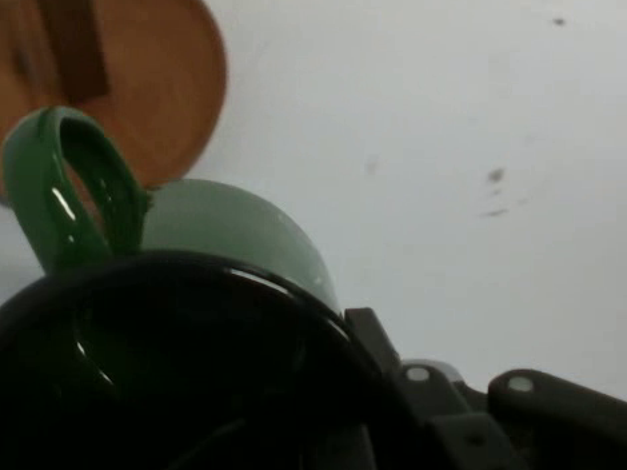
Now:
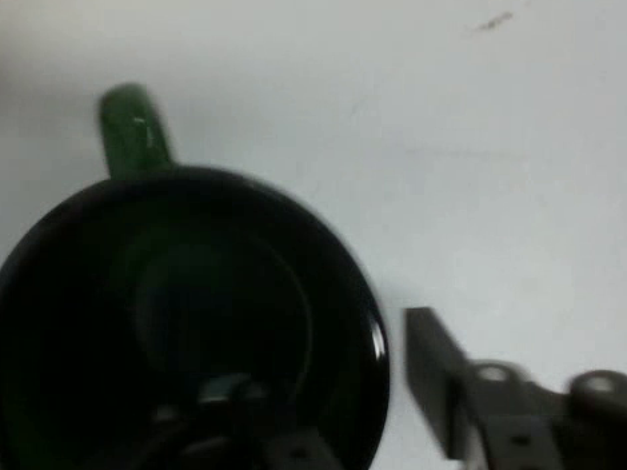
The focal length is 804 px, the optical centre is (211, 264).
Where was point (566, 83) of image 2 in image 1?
[538, 253]
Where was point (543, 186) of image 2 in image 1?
[523, 311]
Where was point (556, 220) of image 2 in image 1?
[531, 334]
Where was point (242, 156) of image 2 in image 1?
[334, 263]
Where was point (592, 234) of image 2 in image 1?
[554, 346]
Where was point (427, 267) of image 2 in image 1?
[446, 349]
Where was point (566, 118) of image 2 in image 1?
[538, 273]
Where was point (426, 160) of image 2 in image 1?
[449, 284]
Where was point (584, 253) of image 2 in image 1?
[549, 357]
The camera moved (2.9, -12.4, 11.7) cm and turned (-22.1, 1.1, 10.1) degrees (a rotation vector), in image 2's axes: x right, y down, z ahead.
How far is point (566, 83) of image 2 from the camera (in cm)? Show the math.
Same point in image 1: (538, 253)
Lens distortion: small
Corrected for the turn = (538, 253) rotated by (22.1, -1.1, -10.1) degrees = (515, -137)
Parallax in y = -137 − 83 = -220 px
Pixels from centre = -137 − 264 = -401 px
Depth = (focal length × move down − pixels from centre × move ahead) / parallax = (804 × (-12.4) − (-401) × 11.7) / (-220) = (-9969.6 − (-4691.7)) / (-220) = -5277.9 / (-220) = 24.0 cm
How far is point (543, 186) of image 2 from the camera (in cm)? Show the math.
Same point in image 1: (523, 311)
Lens distortion: small
Corrected for the turn = (523, 311) rotated by (22.1, -1.1, -10.1) degrees = (501, -66)
Parallax in y = -66 − 186 = -252 px
Pixels from centre = -66 − 264 = -330 px
Depth = (focal length × move down − pixels from centre × move ahead) / parallax = (804 × (-12.4) − (-330) × 11.7) / (-252) = (-9969.6 − (-3861)) / (-252) = -6108.6 / (-252) = 24.2 cm
